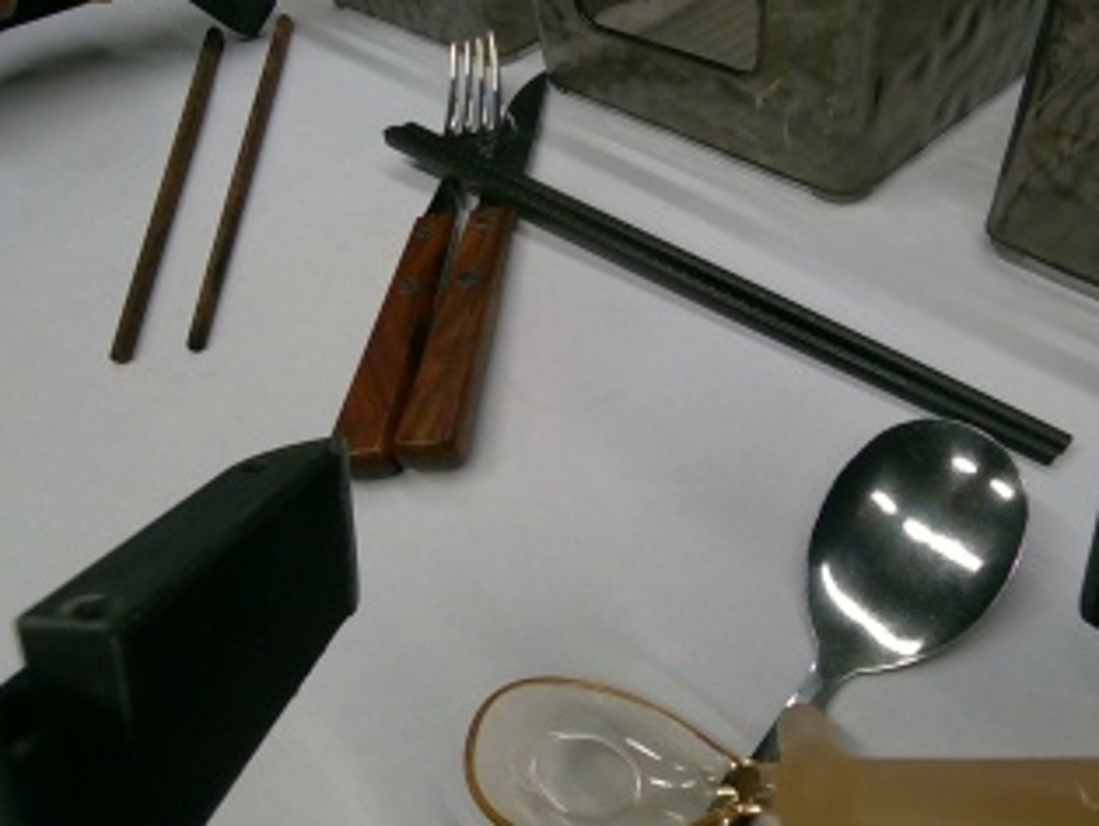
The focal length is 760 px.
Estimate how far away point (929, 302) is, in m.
0.198
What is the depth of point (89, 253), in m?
0.269
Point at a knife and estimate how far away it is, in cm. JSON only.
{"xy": [435, 425], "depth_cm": 17.4}
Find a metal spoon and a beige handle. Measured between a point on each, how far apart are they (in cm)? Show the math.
Metal spoon: at (922, 523), depth: about 14.2 cm
Beige handle: at (838, 789), depth: about 11.5 cm
Offset across the image: about 4.3 cm
Depth offset = 14.2 - 11.5 = 2.7 cm
Distance = sqrt(offset across the image^2 + depth offset^2) = sqrt(4.3^2 + 2.7^2) = 5.1 cm
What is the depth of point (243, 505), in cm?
6.8
